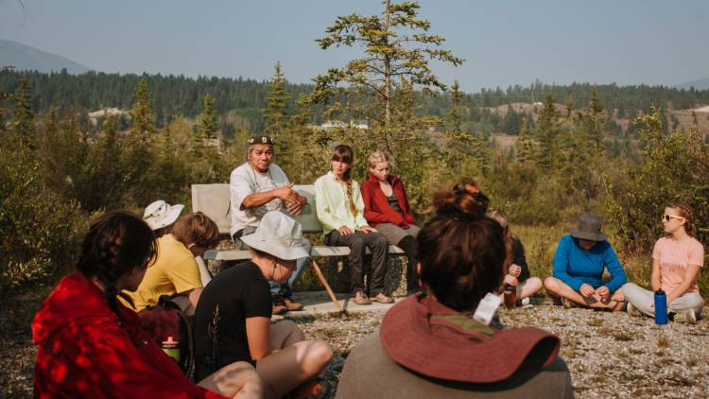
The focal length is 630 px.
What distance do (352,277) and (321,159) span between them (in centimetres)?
579

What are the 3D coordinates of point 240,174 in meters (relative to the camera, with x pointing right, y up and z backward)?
(-1.14, 0.25, -6.34)

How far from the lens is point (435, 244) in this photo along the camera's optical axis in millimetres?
1786

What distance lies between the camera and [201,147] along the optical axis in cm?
3159

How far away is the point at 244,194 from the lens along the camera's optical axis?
625cm

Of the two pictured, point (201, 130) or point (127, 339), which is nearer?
point (127, 339)

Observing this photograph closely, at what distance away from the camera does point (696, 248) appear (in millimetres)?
5832

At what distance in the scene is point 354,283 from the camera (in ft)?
21.1

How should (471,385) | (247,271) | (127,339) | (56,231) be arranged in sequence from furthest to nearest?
1. (56,231)
2. (247,271)
3. (127,339)
4. (471,385)

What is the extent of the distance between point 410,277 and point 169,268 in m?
3.86

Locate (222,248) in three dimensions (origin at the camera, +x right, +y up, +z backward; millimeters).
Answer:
(-1471, -543, -7082)

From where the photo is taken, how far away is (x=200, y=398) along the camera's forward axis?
7.39 feet

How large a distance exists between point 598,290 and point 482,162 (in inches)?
532

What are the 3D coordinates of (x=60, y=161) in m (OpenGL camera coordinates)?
(-4.89, 0.64, -10.59)

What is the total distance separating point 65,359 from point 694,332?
17.1 feet

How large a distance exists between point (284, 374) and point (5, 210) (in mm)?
4233

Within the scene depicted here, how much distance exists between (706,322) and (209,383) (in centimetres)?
497

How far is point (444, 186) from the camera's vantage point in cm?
271

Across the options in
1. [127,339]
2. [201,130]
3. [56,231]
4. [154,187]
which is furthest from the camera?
[201,130]

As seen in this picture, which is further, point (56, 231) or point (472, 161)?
point (472, 161)

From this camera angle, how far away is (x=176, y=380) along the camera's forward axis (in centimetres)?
218

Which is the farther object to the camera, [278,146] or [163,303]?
[278,146]

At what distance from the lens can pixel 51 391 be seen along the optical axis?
6.91 ft
